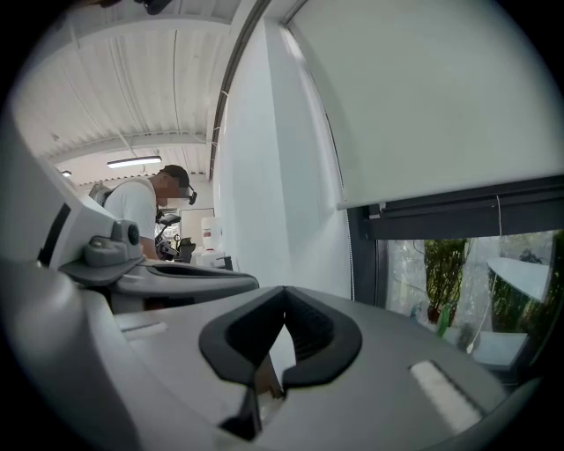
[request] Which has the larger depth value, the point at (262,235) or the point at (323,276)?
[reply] The point at (262,235)
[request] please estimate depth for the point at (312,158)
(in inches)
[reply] 13.0 in
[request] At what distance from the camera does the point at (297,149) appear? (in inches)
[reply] 12.1 in
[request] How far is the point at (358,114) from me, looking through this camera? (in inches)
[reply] 11.1 in
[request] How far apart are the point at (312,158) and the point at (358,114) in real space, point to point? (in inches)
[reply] 7.7 in
